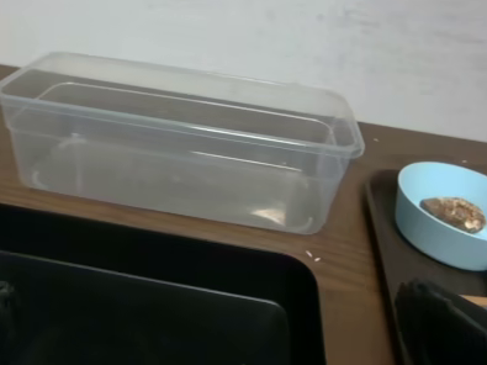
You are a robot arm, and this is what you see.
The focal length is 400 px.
Q: Which way should I jog the tool to line it up with the shallow black rectangular tray at (155, 306), left or right?
A: left
Q: How far ahead, along the approach direction, is the large blue bowl at (430, 179) from the gripper fingers, in cm? Digits only.
A: 28.5
Q: How big is the sideways gap from the hand to the large blue bowl at (430, 179), and which way, in cm? Digits only. Count right as positive.
A: 22.5
